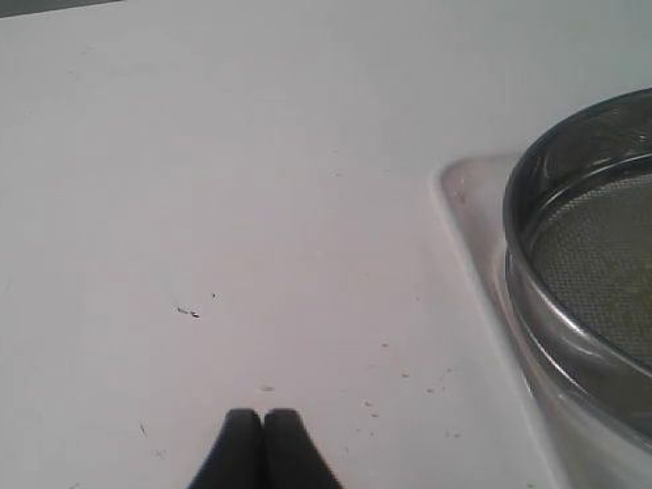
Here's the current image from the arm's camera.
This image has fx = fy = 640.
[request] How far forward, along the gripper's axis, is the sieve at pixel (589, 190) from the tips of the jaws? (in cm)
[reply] Approx. 23.0 centimetres.
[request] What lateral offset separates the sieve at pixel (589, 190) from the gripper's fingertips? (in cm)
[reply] Around 17.2 centimetres to the right.
